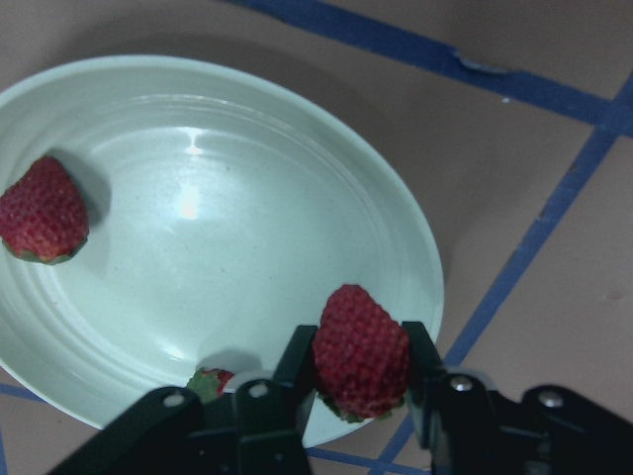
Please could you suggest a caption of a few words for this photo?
Gripper holding a strawberry over a plate
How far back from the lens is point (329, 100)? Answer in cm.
16.3
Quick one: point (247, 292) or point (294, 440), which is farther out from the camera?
point (247, 292)
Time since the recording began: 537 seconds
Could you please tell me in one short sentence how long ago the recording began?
The recording began 537 seconds ago.
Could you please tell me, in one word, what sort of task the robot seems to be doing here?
Grasping
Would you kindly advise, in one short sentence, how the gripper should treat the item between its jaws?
Hold it gently so that the soft fruit isn't crushed.
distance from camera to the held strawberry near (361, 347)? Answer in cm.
12.2
